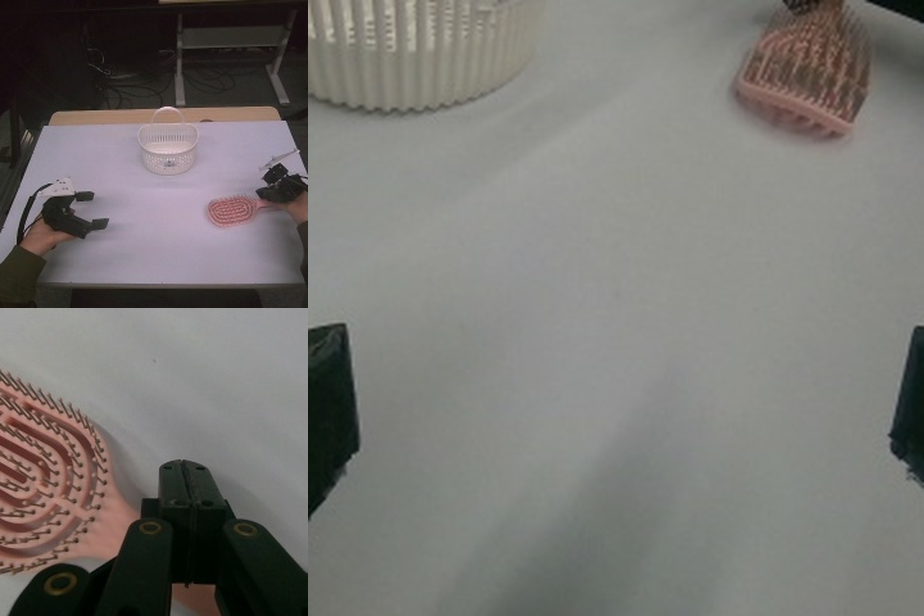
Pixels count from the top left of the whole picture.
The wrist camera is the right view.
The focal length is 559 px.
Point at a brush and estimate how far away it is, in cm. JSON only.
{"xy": [802, 65], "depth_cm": 32.5}
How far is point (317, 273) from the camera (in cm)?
19.0
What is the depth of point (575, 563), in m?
0.15
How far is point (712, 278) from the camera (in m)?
0.23
